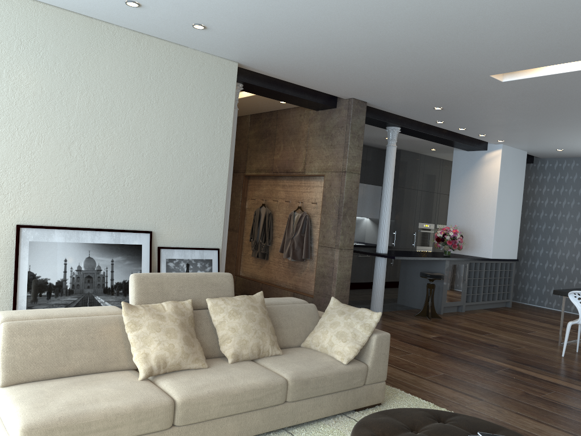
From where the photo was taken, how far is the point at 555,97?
5651mm

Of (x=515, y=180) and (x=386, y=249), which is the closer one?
(x=386, y=249)

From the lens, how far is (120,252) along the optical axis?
15.4 feet

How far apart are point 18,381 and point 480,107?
5863 millimetres

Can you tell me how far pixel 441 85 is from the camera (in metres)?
5.59

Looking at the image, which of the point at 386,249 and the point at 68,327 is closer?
the point at 68,327

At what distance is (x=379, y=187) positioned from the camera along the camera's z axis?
36.1ft

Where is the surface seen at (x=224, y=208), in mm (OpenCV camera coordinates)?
(-708, -101, 5433)

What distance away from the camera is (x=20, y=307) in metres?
4.12

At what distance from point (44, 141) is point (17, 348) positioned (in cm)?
211

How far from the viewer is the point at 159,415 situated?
2.68 m

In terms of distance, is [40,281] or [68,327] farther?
[40,281]

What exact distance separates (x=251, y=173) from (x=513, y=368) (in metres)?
4.76

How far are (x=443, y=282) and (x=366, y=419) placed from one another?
5861mm

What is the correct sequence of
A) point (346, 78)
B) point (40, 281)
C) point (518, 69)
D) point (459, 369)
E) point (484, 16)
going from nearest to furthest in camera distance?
point (484, 16) → point (40, 281) → point (518, 69) → point (459, 369) → point (346, 78)

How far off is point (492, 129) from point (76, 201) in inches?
242

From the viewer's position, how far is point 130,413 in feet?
8.47

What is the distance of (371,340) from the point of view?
3788mm

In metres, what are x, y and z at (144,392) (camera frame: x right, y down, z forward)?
(-0.80, 0.96, 2.77)

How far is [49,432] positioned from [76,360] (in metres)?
0.62

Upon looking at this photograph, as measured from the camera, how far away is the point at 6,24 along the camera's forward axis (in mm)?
4033

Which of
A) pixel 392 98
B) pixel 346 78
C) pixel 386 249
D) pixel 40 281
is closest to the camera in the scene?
pixel 40 281

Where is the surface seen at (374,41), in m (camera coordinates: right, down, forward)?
(0.74, -1.54, 4.39)
